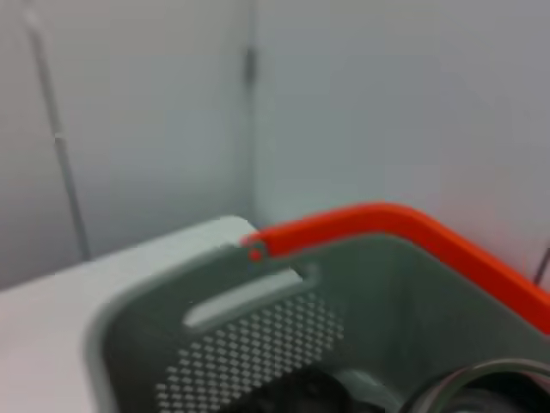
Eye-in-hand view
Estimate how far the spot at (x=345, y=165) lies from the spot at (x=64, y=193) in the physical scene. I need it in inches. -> 15.2 inches
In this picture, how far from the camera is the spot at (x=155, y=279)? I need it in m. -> It's about 0.343 meters away.
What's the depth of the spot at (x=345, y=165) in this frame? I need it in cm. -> It's about 55.2 centimeters away.
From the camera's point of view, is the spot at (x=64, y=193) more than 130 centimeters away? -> no
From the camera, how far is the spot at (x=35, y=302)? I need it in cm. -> The camera is 60.1 centimeters from the spot at (x=35, y=302).
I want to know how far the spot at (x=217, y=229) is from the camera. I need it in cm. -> Looks like 71.6 centimeters.
